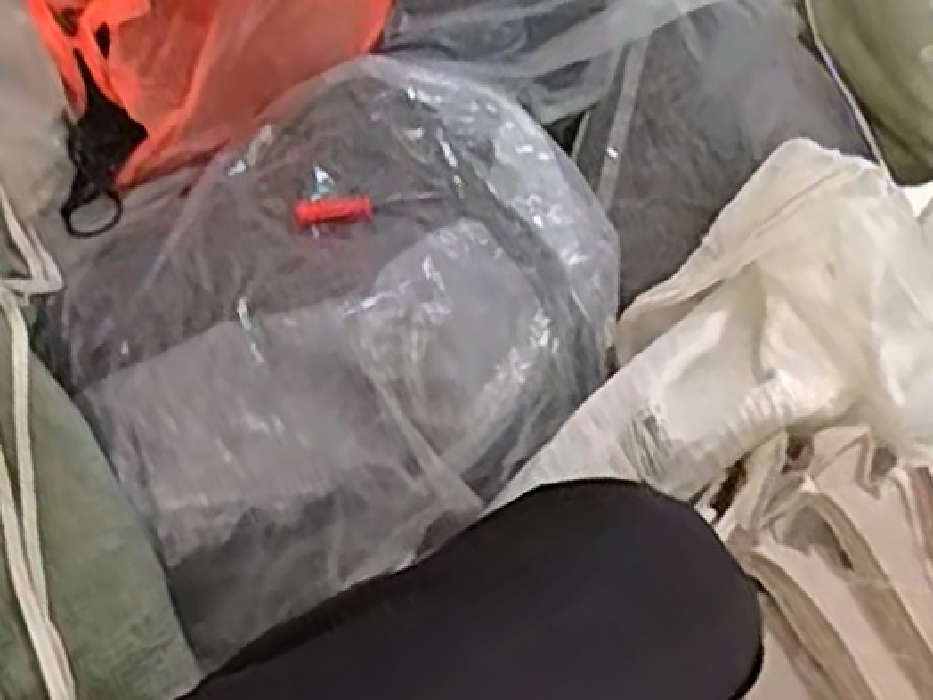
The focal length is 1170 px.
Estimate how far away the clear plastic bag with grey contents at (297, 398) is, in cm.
75.6
